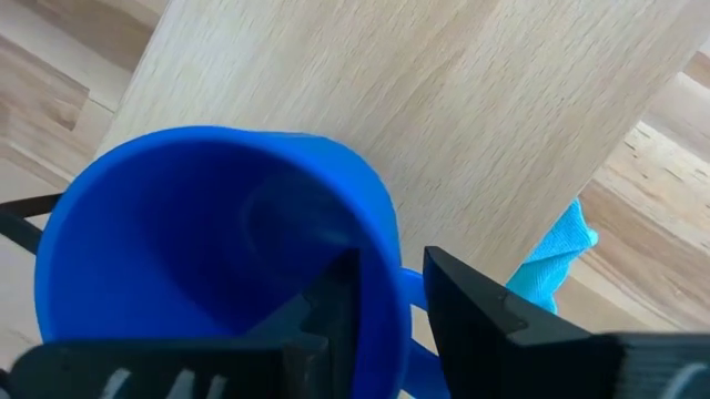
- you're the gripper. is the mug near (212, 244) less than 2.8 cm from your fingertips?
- No.
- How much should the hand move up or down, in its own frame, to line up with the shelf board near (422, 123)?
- Up by 3.1 cm.
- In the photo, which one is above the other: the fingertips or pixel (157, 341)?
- The fingertips.
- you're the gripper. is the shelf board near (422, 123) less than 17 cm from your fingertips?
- Yes.
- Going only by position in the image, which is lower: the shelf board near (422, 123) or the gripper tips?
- The gripper tips.
